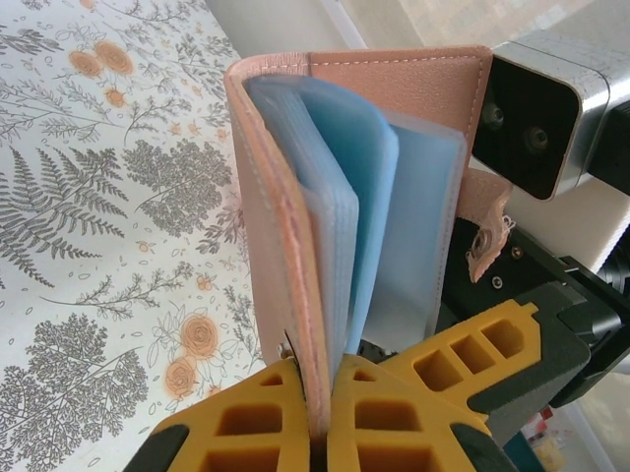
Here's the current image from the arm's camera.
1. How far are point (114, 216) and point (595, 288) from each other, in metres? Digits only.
0.333
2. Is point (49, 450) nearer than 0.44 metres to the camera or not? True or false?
true
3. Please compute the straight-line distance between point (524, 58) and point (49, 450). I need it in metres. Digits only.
0.310
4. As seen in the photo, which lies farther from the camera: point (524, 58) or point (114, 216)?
point (114, 216)
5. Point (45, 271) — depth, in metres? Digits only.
0.270
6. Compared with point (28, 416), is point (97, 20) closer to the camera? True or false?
false
